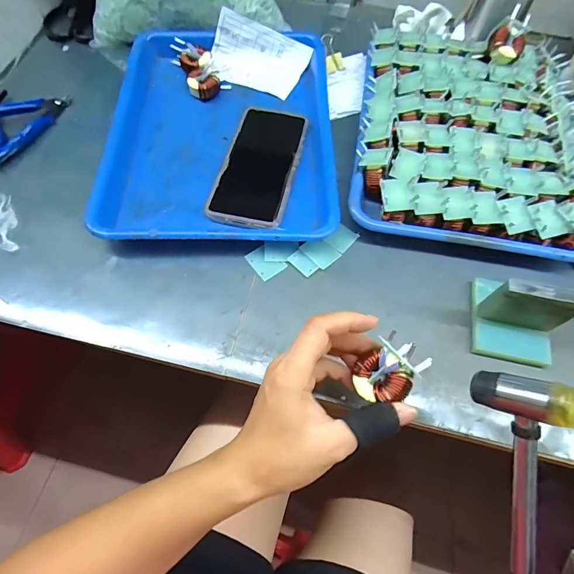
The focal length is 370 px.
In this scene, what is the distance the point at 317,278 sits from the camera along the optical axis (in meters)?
0.368

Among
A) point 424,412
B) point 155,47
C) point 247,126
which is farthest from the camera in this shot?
point 155,47

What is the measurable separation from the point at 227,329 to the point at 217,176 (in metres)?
0.176

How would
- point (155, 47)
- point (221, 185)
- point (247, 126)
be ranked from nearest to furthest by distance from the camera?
point (221, 185), point (247, 126), point (155, 47)

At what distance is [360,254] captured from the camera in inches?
15.01

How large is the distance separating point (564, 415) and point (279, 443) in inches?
6.38

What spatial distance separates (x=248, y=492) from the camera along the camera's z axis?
0.234 meters

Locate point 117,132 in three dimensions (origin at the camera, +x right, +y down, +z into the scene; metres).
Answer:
(-0.190, -0.173, 0.418)

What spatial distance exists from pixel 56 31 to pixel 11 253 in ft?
1.240

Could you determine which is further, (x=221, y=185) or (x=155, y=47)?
(x=155, y=47)

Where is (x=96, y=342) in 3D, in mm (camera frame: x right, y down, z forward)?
(-168, 49, 330)

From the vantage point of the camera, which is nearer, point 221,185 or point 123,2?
point 221,185

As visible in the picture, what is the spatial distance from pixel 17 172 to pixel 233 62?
11.85 inches

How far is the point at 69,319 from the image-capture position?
34.5 centimetres

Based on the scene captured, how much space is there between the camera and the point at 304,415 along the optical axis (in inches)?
9.22

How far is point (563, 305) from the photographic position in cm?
30.1

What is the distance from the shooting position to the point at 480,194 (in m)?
0.364

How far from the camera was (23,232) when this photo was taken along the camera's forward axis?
0.385 metres

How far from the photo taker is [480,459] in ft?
3.389

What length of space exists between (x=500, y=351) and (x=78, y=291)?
1.297 ft

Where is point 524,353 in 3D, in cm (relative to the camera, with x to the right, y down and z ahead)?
(21.1, 5.9, 33.2)

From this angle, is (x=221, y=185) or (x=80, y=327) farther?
(x=221, y=185)
